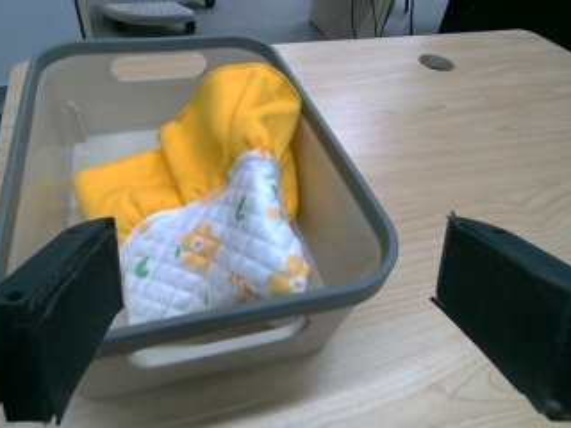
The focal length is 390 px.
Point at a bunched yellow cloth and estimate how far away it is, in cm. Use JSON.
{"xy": [218, 152], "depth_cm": 25.3}
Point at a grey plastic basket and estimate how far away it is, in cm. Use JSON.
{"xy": [361, 218], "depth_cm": 22.2}
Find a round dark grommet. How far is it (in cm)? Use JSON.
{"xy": [436, 61], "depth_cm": 53.9}
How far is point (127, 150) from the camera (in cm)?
36.0
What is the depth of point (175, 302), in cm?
23.2
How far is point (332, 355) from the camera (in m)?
0.245
